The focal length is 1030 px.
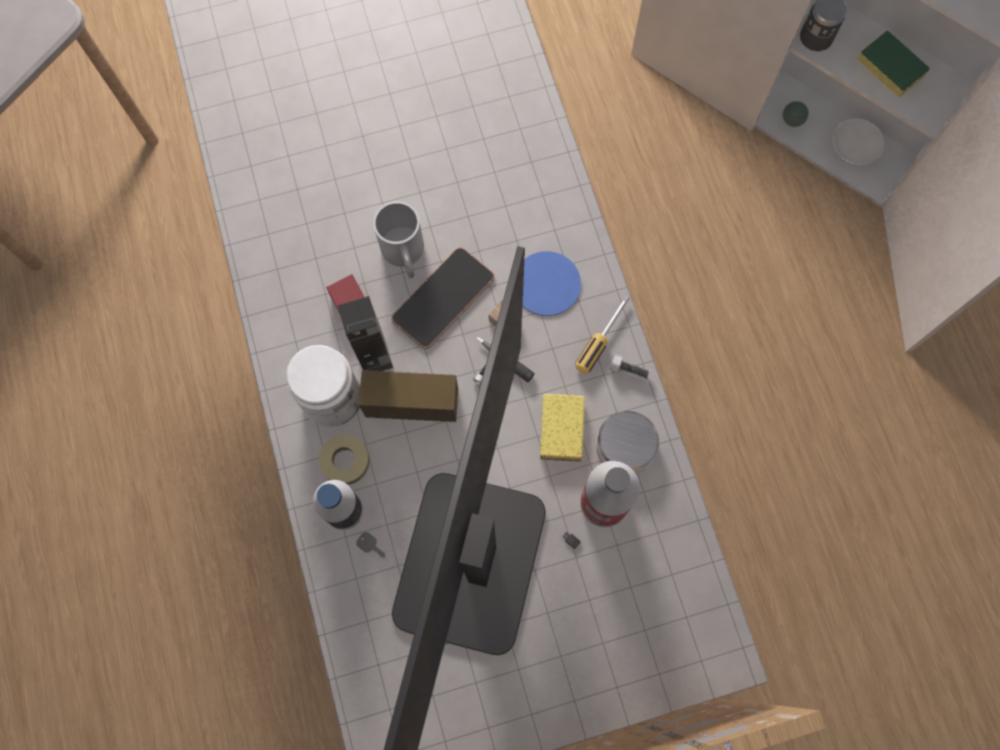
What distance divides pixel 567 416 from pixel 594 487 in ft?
0.557

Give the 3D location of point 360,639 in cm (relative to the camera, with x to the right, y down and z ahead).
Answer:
(-18.6, 35.2, 137.0)

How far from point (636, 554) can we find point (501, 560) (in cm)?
18.4

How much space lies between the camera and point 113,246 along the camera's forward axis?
7.480 feet

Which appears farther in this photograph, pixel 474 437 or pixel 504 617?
pixel 504 617

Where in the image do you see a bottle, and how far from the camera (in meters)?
[609,493], 1.262 meters

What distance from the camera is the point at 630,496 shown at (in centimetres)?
127.5

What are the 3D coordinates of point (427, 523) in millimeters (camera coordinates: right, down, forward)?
(-98, 203, 1402)

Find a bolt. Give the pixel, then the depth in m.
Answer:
[627,367], 1.454 m

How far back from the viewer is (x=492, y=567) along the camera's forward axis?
54.55 inches

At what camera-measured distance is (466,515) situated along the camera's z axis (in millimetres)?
1079

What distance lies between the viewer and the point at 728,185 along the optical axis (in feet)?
7.579

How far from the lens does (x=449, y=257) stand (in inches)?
59.55

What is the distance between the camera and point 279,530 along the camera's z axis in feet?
6.899

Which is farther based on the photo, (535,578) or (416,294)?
(416,294)

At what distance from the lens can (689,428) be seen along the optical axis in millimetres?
2156

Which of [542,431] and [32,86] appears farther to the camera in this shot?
[32,86]

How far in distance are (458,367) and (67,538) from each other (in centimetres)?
109.2

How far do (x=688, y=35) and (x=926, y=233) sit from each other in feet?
2.126
